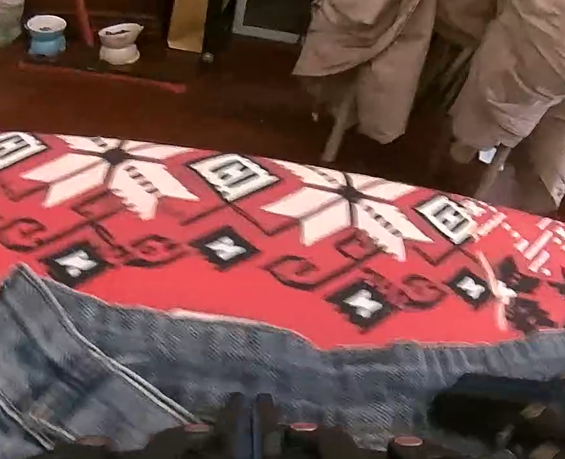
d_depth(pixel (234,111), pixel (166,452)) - 115.1 centimetres.
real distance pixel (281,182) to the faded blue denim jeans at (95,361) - 14.8 centimetres.
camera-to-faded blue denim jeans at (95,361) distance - 14.9 centimetres.
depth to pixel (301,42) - 156.4 centimetres.
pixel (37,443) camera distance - 12.5 centimetres.
